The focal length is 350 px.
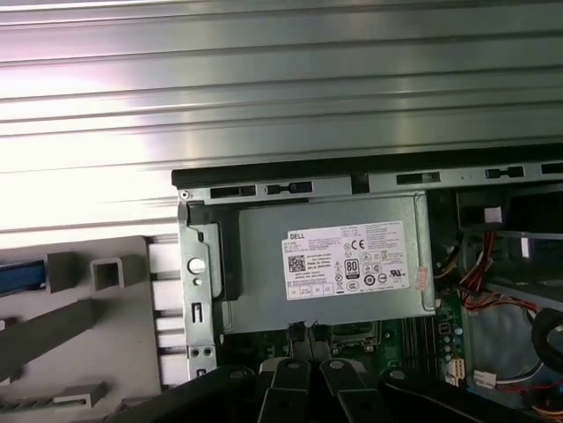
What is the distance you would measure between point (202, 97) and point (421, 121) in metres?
0.240

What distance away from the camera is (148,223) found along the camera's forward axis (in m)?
0.370

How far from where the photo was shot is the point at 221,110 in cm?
37.5

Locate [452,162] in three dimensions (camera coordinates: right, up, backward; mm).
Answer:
(104, 32, -210)

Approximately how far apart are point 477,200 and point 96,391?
382mm

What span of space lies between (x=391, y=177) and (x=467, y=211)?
0.058 metres

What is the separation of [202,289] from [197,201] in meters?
0.051

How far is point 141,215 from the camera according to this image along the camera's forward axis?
1.213 ft

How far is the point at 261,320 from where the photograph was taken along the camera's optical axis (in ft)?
0.702

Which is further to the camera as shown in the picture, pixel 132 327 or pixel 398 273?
pixel 132 327

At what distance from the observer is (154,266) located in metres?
0.368

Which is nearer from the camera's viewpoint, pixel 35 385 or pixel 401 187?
pixel 401 187

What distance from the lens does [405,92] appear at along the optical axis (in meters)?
0.380

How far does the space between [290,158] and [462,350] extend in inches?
10.54

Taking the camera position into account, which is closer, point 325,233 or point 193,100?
point 325,233

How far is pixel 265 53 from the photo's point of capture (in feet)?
1.237

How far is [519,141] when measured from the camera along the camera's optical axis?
38.2 cm

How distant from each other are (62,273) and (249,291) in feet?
0.769

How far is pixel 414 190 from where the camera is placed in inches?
8.44

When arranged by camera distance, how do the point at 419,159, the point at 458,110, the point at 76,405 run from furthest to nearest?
the point at 458,110, the point at 76,405, the point at 419,159

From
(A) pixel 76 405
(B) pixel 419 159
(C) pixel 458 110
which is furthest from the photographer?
(C) pixel 458 110

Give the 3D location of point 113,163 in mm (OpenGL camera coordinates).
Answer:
(-179, 56, -371)

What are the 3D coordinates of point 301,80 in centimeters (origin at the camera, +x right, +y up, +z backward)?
(2.2, 14.7, -37.7)
